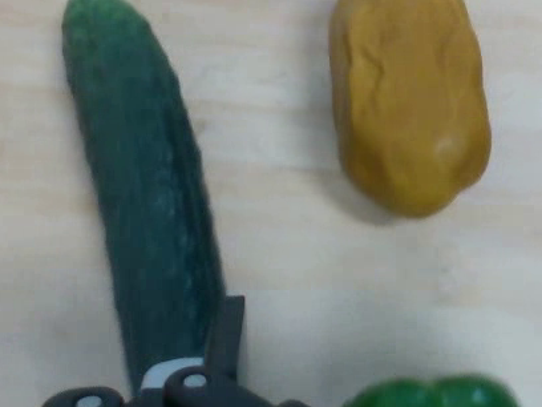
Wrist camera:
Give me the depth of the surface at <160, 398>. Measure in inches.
Close to 5.4 in.

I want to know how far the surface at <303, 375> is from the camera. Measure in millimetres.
It's about 292 mm away.

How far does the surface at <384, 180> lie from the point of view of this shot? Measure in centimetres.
Maybe 26.8 cm.

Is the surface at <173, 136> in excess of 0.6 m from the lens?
No

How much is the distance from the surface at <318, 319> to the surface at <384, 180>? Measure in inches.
About 2.5 in.

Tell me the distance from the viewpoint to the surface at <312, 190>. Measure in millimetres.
311 mm, roughly.

